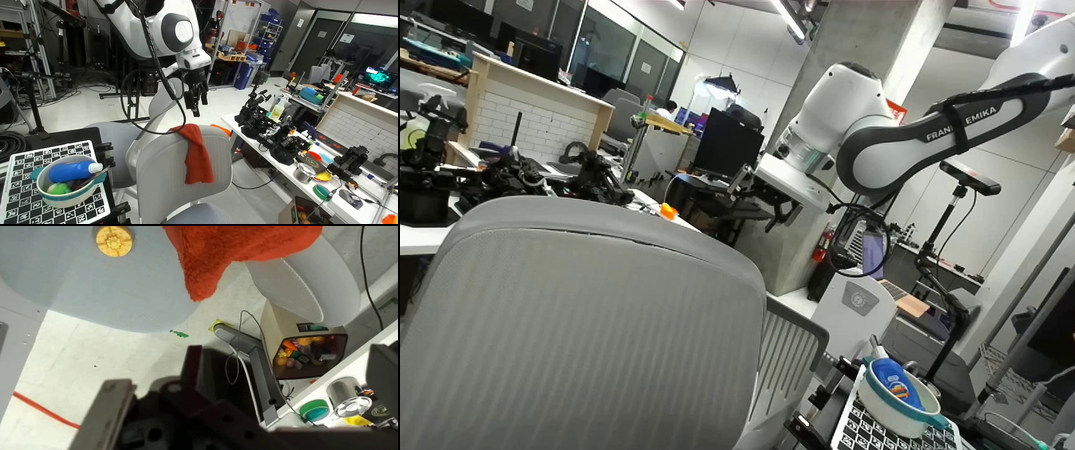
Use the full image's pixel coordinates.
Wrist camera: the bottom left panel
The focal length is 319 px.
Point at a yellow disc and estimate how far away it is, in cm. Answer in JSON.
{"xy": [114, 240], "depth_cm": 66.4}
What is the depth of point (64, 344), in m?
1.46
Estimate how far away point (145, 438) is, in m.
0.11
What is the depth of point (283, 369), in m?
1.37
